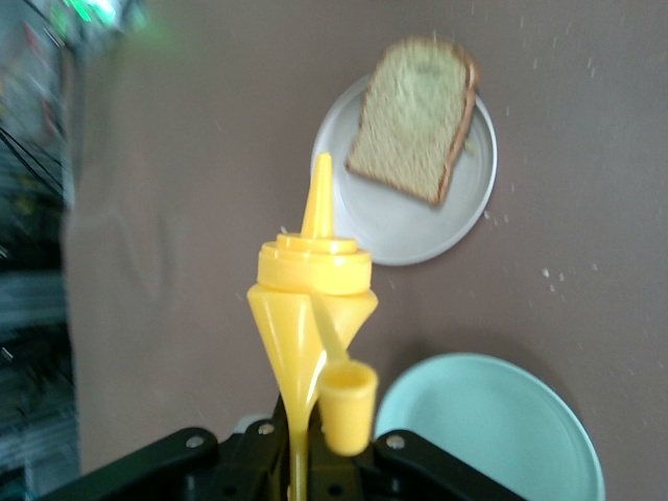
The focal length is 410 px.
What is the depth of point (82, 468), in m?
0.728
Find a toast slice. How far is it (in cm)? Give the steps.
Position in the image: (419, 104)
Edge pixels: (390, 185), (442, 40)
Size in pixels = √((442 − 390)² + (185 − 40)²) = 154 px
Actual size ≈ 13.9 cm
Distance from the camera = focal length × actual size ÷ size in pixels = 410 × 13.9 ÷ 154 = 37.0 cm
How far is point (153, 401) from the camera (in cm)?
63.0
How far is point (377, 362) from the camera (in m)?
0.438
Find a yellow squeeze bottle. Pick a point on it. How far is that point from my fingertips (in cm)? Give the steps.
Where the fingertips would meet: at (310, 399), depth ≈ 16.4 cm
Yellow squeeze bottle: at (307, 266), depth ≈ 13.7 cm
Ahead = object depth − fingertip depth = 13.7 − 16.4 = -2.7 cm
Right of the fingertips ≈ 0.1 cm
Down from the fingertips ≈ -5.5 cm
Distance = √(ahead² + right² + down²) = √((-2.7)² + 0.1² + (-5.5)²) = 6.1 cm
